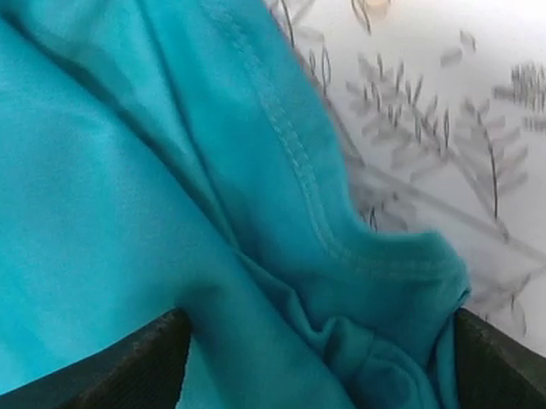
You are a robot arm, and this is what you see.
please estimate depth for the spot at pixel 28,135 0.156 meters.
How far does the camera sit from the spot at pixel 255,370? 0.140 meters.
Distance of the spot at pixel 197,286 from the lens? 0.144 meters.
How far does the spot at pixel 300,316 lie from the point of view of this shot? 0.145 meters.
I'd like the distance from the camera to the spot at pixel 165,408. 0.127 meters.
what is distance of the spot at pixel 314,281 to the camera 0.145 meters.
For the log: distance between the spot at pixel 300,316 and the spot at pixel 255,370? 0.018 meters.
Work out how far the spot at pixel 532,142 is from the camera's viewpoint. 0.135 meters.
